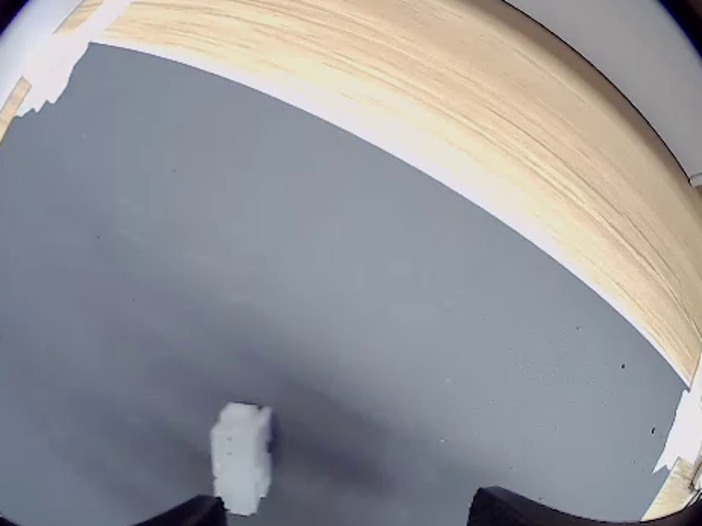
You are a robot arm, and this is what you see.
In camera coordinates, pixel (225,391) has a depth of 10.9 cm.
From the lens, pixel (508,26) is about 12.8 cm away.
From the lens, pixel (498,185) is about 11.9 cm away.
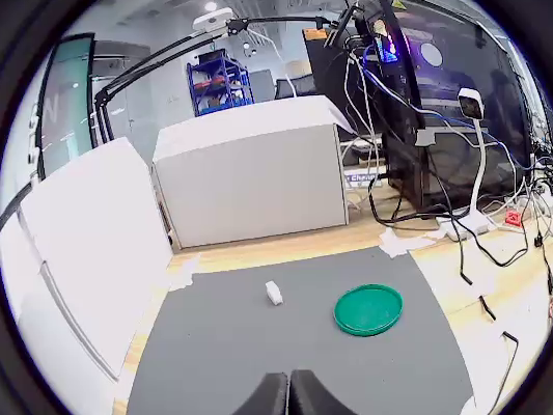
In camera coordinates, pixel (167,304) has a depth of 41.3 cm.
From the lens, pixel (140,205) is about 46.4 cm away.
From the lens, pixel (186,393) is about 24.3 cm away.
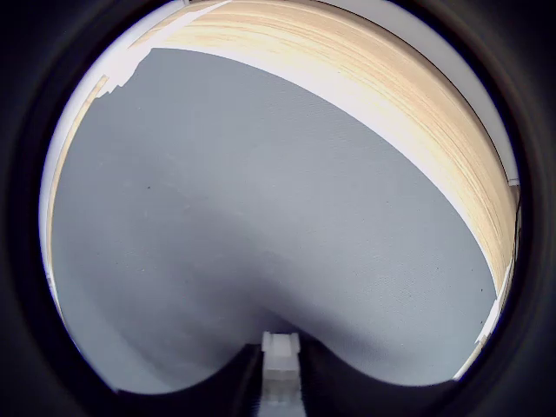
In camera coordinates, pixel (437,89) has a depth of 8.3 cm.
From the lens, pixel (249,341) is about 7.6 cm away.
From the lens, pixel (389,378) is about 7.4 cm away.
